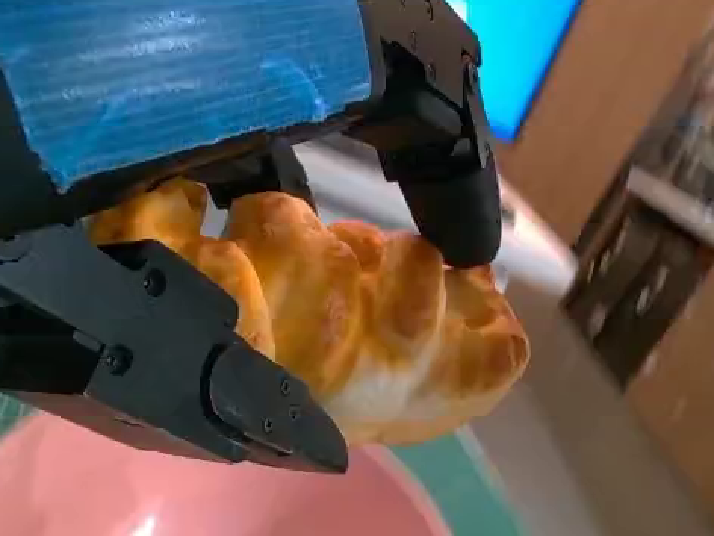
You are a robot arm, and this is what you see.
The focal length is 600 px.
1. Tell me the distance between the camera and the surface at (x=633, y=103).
3.29 m.
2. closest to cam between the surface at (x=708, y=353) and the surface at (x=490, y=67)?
The surface at (x=490, y=67).
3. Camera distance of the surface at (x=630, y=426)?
2.82 m.
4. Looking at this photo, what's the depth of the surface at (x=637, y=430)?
2.79 m.
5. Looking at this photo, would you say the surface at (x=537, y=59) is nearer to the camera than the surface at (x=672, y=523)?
Yes.
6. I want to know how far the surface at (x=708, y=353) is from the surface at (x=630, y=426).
0.54 m.
